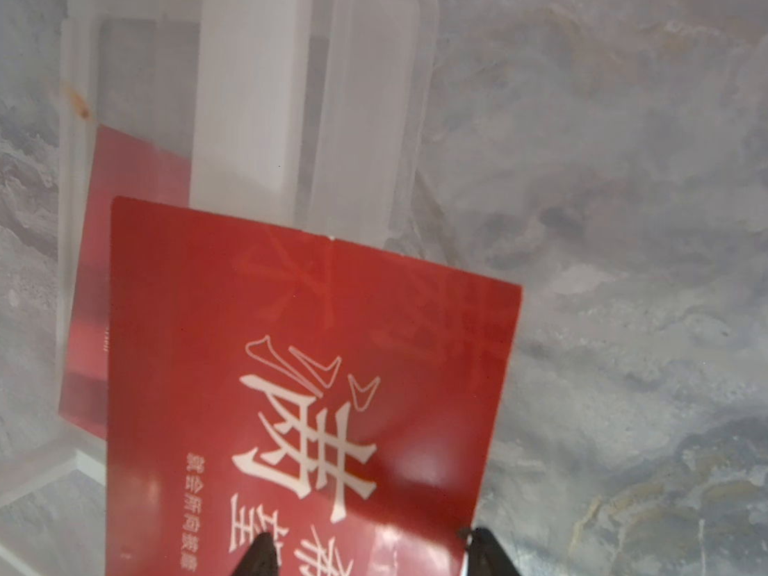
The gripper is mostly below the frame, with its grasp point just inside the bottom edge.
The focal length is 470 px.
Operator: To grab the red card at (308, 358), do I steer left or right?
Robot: Left, as far as I can tell.
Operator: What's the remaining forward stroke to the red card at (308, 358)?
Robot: It's 2.2 cm.
